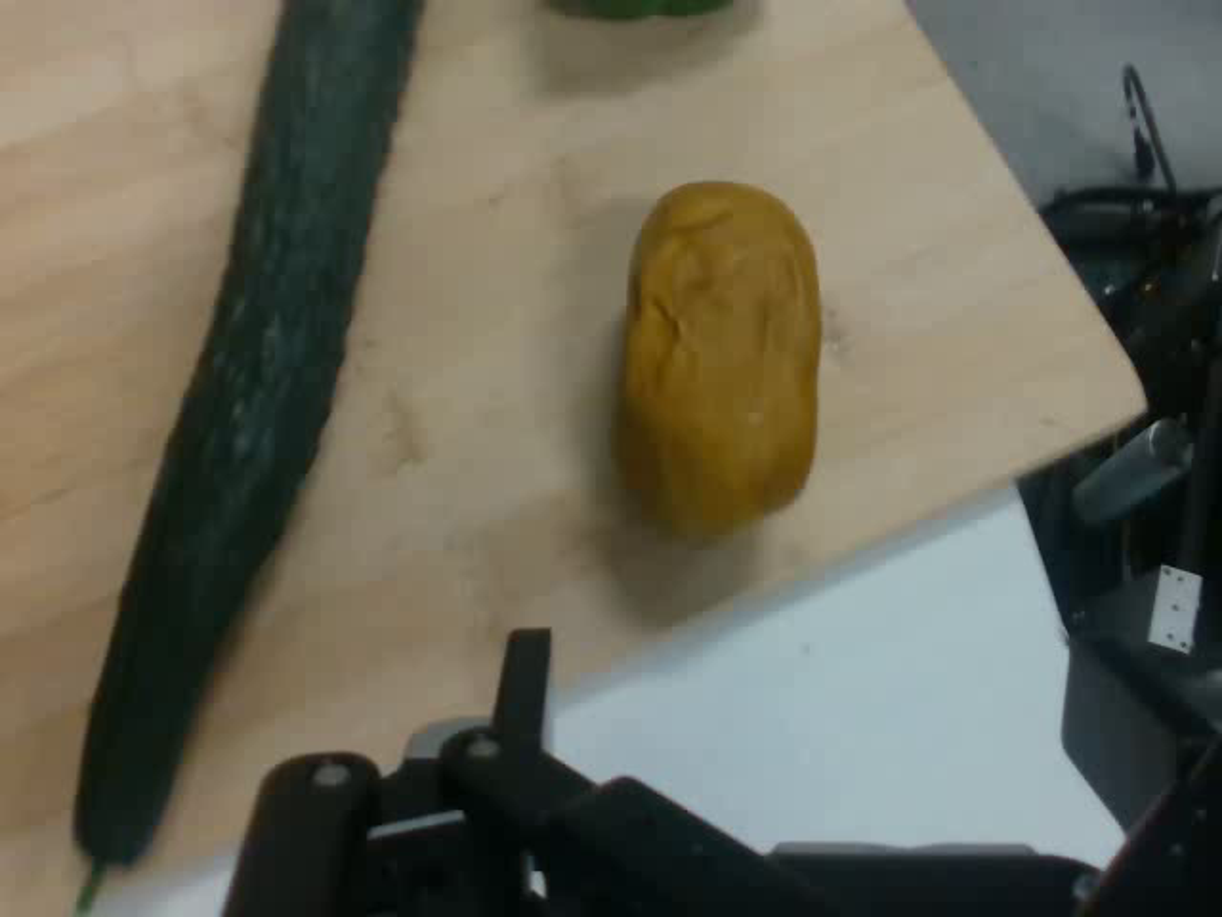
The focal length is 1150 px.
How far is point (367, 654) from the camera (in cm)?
29.9
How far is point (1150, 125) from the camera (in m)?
0.99
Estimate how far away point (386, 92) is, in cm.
32.7
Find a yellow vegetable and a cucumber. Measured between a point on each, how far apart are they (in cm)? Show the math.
Yellow vegetable: at (722, 291), depth ≈ 27.4 cm
Cucumber: at (256, 402), depth ≈ 28.9 cm
Difference across the image ≈ 11.8 cm
Depth difference = 28.9 - 27.4 = 1.5 cm
Total distance = sqrt(difference across the image^2 + depth difference^2) = sqrt(11.8^2 + 1.5^2) = 11.9 cm
